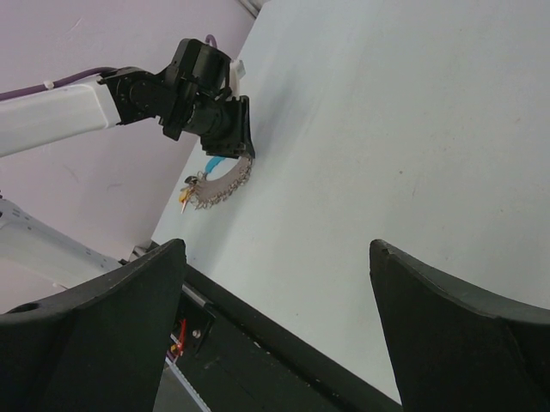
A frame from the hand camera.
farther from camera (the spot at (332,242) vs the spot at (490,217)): the spot at (332,242)
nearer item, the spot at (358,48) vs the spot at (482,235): the spot at (482,235)
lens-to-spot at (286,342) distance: 44cm
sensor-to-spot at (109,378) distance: 8cm
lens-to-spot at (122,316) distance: 9cm
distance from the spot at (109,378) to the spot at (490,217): 36cm
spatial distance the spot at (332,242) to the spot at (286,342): 15cm
